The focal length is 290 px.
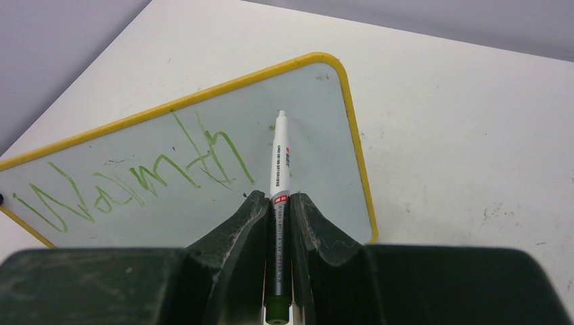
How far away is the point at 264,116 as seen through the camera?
0.706 feet

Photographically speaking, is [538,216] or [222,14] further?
[222,14]

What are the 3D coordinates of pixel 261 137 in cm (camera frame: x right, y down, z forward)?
(-1.8, -1.9, 22.5)

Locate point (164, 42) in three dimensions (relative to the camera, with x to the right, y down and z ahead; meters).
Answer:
(-0.251, -0.248, 0.607)

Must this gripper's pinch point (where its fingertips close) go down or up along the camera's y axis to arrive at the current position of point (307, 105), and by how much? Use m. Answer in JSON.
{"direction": "up", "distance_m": 0.059}

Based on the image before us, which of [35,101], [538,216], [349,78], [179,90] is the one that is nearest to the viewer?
[538,216]

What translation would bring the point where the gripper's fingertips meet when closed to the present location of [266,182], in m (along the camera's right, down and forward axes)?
(-0.013, -0.001, 0.102)

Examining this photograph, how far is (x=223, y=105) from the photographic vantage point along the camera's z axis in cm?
20.7

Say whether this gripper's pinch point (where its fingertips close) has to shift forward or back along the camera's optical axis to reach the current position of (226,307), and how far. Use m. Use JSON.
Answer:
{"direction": "back", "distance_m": 0.097}

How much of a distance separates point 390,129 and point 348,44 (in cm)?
18.1

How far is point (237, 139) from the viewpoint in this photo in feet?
0.735

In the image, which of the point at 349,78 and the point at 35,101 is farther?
the point at 35,101

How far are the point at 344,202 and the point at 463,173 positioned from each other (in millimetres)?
171

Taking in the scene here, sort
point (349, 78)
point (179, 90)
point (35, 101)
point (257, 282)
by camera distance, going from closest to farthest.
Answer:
point (257, 282) < point (349, 78) < point (179, 90) < point (35, 101)

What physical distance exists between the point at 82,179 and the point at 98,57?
53.5 centimetres

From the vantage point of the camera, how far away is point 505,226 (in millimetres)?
306

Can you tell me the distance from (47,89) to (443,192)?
2.426ft

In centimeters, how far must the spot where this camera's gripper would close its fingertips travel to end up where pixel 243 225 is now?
5.5

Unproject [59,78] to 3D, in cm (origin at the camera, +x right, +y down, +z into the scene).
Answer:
(-46.9, -17.5, 60.3)

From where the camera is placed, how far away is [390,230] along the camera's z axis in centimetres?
33.2

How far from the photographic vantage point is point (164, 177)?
23.8 centimetres

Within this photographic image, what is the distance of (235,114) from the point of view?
213 mm

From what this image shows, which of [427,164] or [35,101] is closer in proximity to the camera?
[427,164]

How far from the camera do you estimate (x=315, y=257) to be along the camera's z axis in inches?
2.55

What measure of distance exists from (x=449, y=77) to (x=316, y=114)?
0.969ft

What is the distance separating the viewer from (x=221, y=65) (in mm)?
532

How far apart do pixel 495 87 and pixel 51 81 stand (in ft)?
2.585
